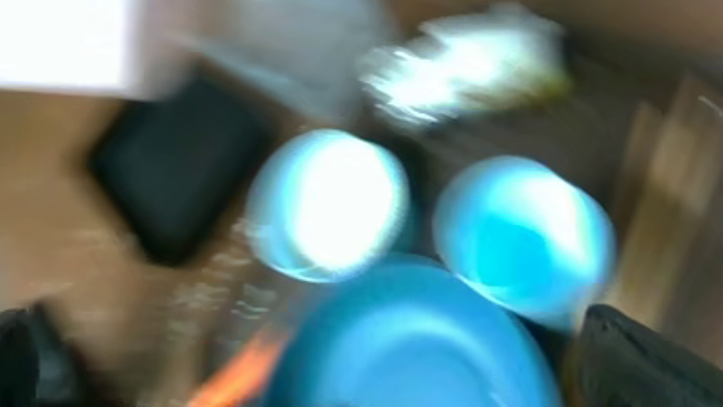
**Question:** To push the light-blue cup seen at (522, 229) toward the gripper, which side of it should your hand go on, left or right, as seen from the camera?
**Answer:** Right.

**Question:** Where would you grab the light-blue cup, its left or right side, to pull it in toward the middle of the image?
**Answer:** Left.

